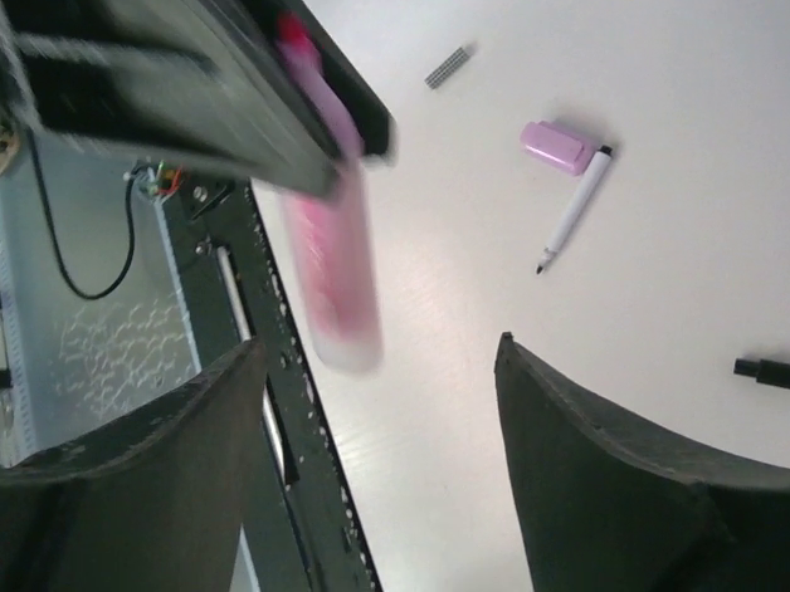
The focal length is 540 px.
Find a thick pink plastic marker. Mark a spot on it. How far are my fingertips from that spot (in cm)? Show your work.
Where the fingertips would meet: pixel (380, 352), depth ≈ 14.9 cm
Thick pink plastic marker: pixel (554, 145), depth ≈ 34.3 cm
Forward = object depth - fingertip depth = 34.3 - 14.9 = 19.4 cm
Right of the fingertips ≈ 10.7 cm
Down from the fingertips ≈ -10.9 cm
Total distance = √(forward² + right² + down²) = √(19.4² + 10.7² + (-10.9)²) = 24.7 cm
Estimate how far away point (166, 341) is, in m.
0.557
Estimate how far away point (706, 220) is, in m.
0.304
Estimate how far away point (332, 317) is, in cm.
15.3
